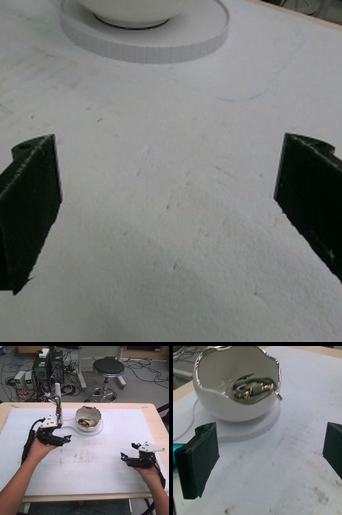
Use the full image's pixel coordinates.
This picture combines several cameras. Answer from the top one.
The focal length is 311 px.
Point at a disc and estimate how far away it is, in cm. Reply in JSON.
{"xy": [148, 39], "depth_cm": 26.0}
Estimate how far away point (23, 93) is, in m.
0.222
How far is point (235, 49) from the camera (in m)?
0.287
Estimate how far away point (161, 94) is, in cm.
23.2
